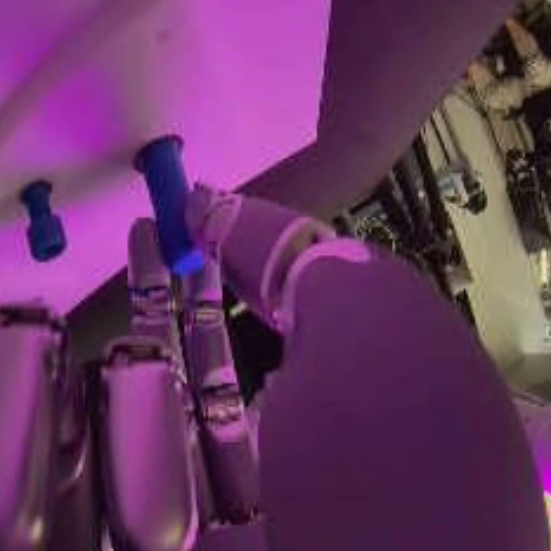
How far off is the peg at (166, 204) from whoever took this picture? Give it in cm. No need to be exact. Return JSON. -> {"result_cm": 12}
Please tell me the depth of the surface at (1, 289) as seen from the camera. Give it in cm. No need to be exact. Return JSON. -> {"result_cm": 13}
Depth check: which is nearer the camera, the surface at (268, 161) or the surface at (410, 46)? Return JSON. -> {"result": "surface at (410, 46)"}
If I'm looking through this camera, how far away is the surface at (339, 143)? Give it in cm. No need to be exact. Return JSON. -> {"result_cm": 27}
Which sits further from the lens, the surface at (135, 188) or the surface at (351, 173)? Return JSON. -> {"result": "surface at (351, 173)"}
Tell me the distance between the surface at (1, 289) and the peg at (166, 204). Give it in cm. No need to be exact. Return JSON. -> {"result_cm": 10}
